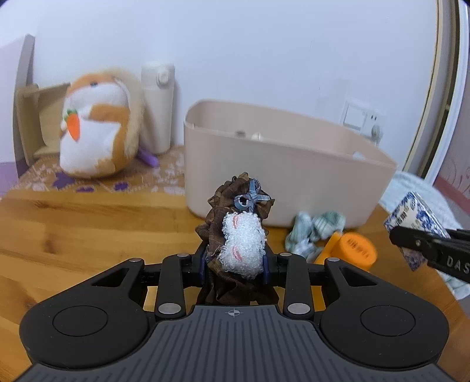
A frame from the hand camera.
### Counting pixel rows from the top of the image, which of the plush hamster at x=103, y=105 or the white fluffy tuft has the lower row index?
The plush hamster

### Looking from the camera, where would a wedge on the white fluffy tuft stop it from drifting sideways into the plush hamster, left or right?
Left

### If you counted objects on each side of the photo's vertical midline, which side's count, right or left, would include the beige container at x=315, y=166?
Right

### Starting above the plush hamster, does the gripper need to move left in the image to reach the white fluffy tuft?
No

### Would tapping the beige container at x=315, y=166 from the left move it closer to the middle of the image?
No

